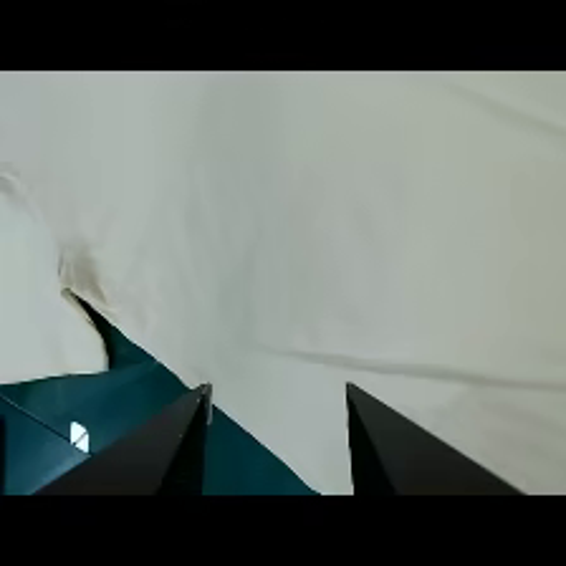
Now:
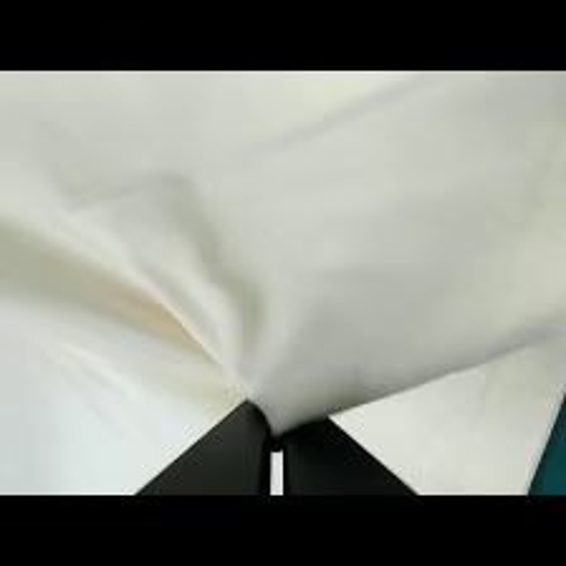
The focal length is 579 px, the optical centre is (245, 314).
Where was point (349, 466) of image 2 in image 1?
on the gripper
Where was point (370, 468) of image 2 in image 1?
on the gripper
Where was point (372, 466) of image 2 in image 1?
on the gripper
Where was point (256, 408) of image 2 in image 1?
on the gripper
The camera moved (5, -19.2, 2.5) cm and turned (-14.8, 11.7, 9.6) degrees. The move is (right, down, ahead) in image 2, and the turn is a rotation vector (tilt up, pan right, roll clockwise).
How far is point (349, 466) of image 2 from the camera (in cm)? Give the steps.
Match in image 1: it moves with the camera, so can't triangulate
Depth ≈ 11.3 cm
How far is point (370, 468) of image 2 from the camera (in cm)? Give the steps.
Match in image 1: it moves with the camera, so can't triangulate
Depth ≈ 11.2 cm
